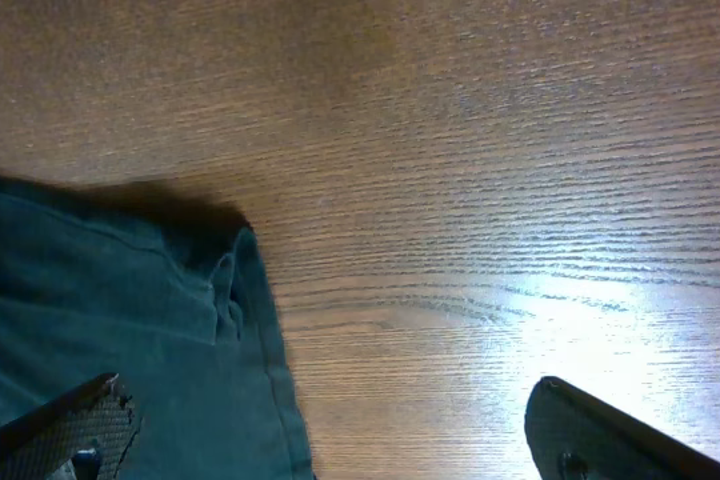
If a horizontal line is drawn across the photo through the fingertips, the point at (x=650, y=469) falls below it.
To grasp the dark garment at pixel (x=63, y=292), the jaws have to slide left.
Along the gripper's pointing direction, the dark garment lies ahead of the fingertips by 0.107 m.
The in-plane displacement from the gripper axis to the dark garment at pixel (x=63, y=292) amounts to 0.130 m to the left and 0.040 m down.
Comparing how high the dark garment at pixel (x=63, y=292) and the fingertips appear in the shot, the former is higher.
